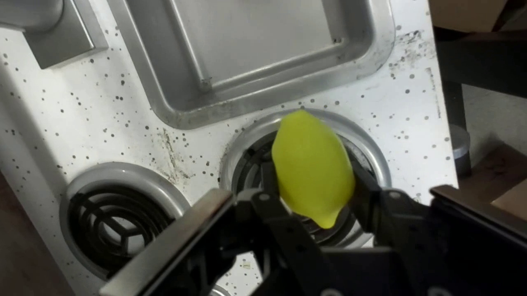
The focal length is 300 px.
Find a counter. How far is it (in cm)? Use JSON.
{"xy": [416, 135], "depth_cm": 22.7}
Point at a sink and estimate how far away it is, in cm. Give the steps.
Location: (246, 105)
Edges: (134, 64), (382, 64)
Size in the image = 382 − 134 = 248 px
True size ≈ 18.5 cm
Distance from the camera = focal length × true size / size in the image = 300 × 18.5 / 248 = 22.4 cm
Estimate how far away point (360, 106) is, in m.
0.227
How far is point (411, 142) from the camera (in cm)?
22.9
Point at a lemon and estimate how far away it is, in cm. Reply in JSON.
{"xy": [311, 160], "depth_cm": 13.8}
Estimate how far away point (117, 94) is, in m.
0.251
